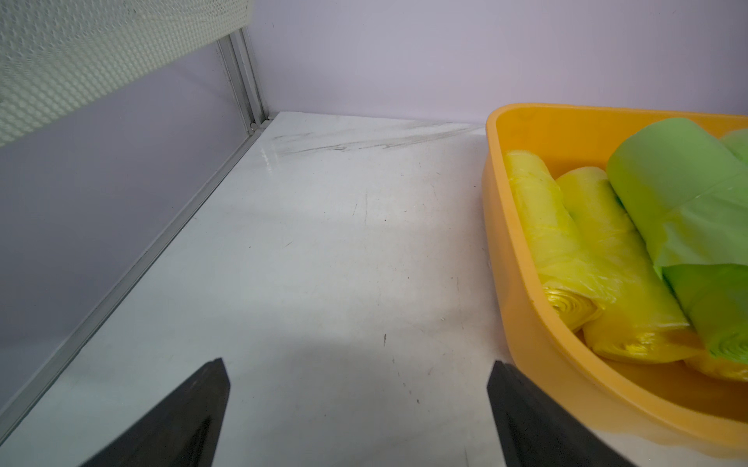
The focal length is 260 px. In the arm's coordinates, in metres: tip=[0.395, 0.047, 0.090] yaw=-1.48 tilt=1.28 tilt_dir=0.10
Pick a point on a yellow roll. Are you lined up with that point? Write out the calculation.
Yellow roll: at (643, 331)
Where the gripper would land, going straight down: (372, 428)
Offset right in the picture ≈ 0.137 m
Offset up in the picture ≈ 0.028 m
Picture right, in the arm's axes = (cos(yaw), sin(yaw)) = (cos(-1.48), sin(-1.48)) = (0.091, -0.996)
Picture up, in the arm's axes = (-sin(yaw), cos(yaw)) = (0.996, 0.091)
Move = offset right × picture right + offset up × picture up = 0.137 × (0.091, -0.996) + 0.028 × (0.996, 0.091) = (0.040, -0.134) m
Goal = tip + move = (0.395, 0.047) + (0.040, -0.134) = (0.435, -0.087) m
Length of the move = √(0.040² + (-0.134)²) = 0.140 m
Lined up (within 0.02 m)? 0.140 ≥ 0.02, so no
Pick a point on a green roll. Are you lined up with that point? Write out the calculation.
Green roll: at (679, 179)
Where the gripper would land, going straight down: (372, 428)
Offset right in the picture ≈ 0.171 m
Offset up in the picture ≈ 0.087 m
Picture right, in the arm's axes = (cos(yaw), sin(yaw)) = (cos(-1.48), sin(-1.48)) = (0.091, -0.996)
Picture up, in the arm's axes = (-sin(yaw), cos(yaw)) = (0.996, 0.091)
Move = offset right × picture right + offset up × picture up = 0.171 × (0.091, -0.996) + 0.087 × (0.996, 0.091) = (0.102, -0.162) m
Goal = tip + move = (0.395, 0.047) + (0.102, -0.162) = (0.497, -0.115) m
Length of the move = √(0.102² + (-0.162)²) = 0.191 m
Lined up (within 0.02 m)? 0.191 ≥ 0.02, so no
